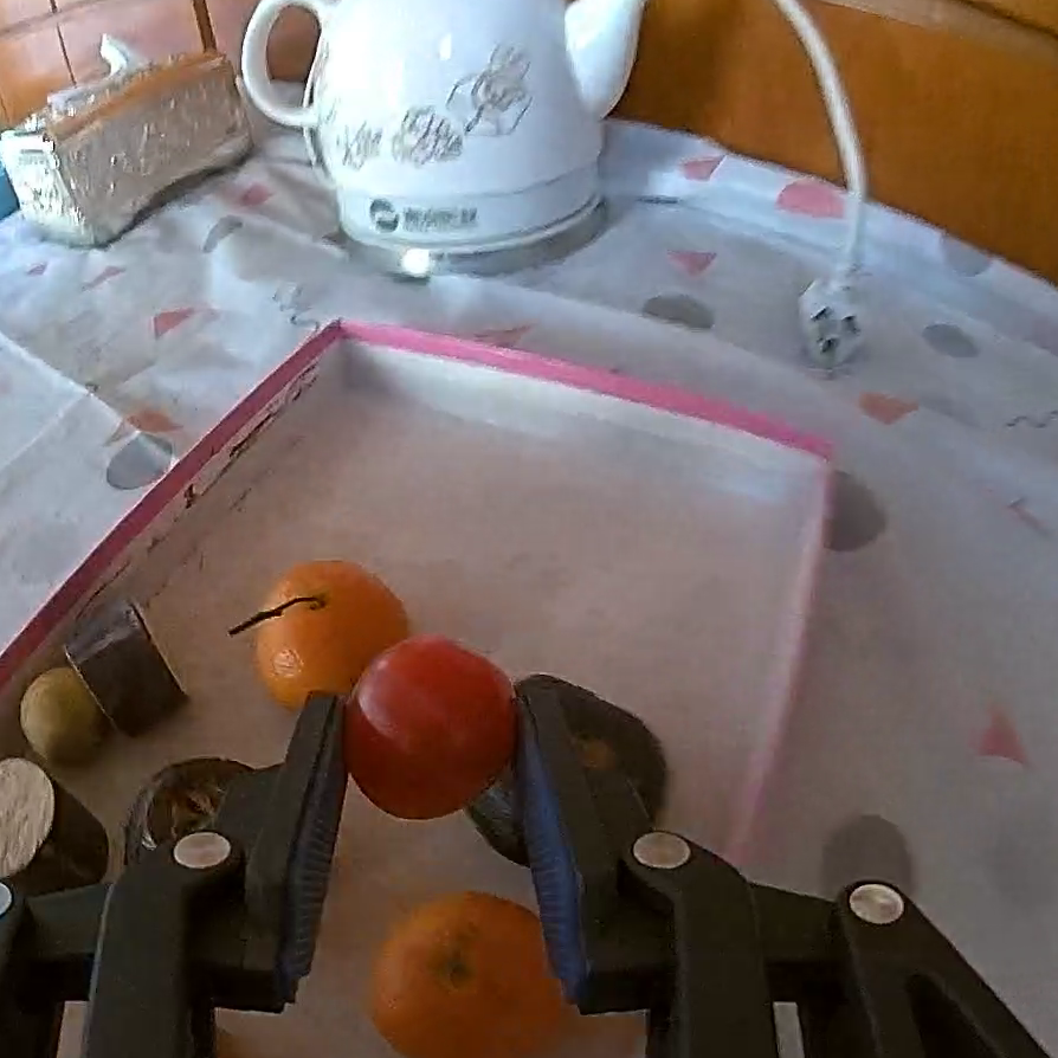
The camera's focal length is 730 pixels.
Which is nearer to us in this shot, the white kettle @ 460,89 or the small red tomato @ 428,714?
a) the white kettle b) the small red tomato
b) the small red tomato
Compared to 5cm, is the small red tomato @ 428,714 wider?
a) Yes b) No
b) No
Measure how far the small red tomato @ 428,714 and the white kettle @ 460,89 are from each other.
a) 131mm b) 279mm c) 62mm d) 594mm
b) 279mm
